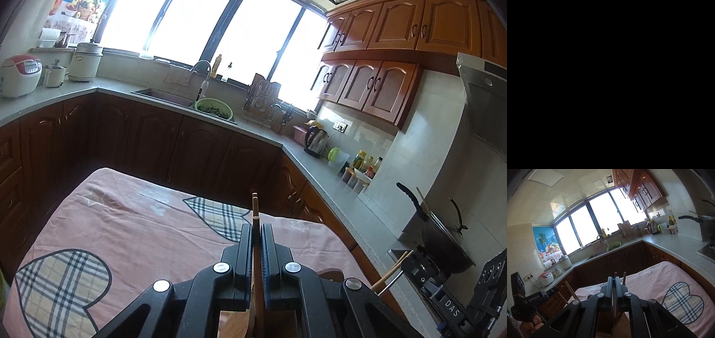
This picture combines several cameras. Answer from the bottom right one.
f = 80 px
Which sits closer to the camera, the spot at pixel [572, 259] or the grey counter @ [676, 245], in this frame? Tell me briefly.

The closer one is the grey counter @ [676, 245].

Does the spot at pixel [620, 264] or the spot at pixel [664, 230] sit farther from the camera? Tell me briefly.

That would be the spot at pixel [620, 264].

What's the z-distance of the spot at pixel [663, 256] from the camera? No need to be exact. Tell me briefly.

Depth: 64 centimetres.

